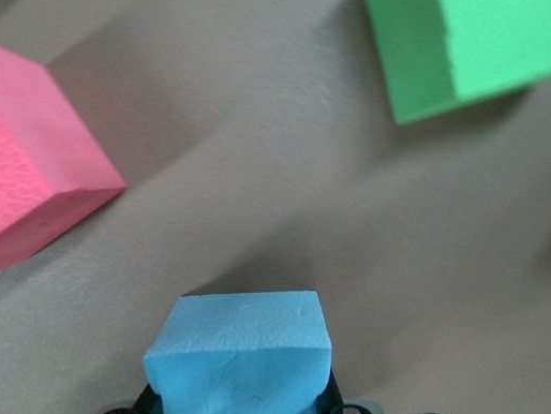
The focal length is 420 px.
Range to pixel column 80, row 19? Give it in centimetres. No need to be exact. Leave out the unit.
17

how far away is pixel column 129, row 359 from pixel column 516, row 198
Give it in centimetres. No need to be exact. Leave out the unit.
18

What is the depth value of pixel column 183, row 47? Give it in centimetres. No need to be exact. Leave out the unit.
17

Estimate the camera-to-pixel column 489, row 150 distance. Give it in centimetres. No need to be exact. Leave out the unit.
17

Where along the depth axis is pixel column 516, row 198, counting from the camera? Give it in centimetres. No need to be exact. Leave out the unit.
18

